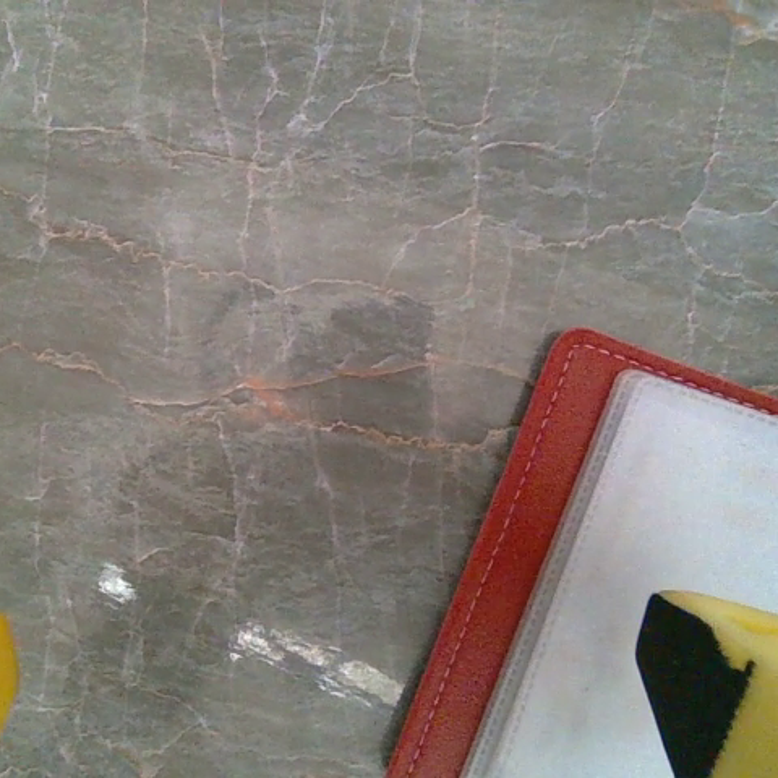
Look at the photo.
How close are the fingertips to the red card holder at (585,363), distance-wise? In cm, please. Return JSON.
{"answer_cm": 7.4}
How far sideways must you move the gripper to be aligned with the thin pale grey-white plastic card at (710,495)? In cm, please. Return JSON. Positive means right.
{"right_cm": 7.4}
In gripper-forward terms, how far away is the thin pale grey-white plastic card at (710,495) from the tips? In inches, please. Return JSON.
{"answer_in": 1.3}
